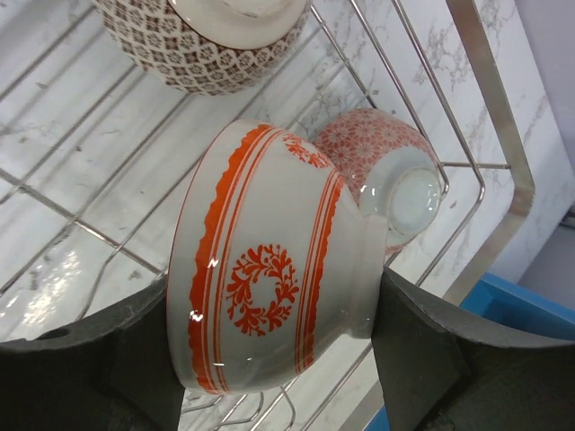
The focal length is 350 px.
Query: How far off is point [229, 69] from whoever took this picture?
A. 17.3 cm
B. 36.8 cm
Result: A.
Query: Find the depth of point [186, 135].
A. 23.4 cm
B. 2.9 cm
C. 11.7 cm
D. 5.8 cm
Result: A.
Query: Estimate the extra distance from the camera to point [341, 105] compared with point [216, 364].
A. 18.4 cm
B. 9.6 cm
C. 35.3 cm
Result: A.
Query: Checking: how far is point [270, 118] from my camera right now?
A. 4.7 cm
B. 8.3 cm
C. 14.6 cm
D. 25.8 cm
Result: D.
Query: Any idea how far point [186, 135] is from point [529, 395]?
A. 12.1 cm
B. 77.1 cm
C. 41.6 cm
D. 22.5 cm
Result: D.
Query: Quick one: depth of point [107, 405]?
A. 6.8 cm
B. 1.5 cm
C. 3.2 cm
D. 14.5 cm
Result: A.
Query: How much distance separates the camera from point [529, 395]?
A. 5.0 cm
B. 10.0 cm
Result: A.
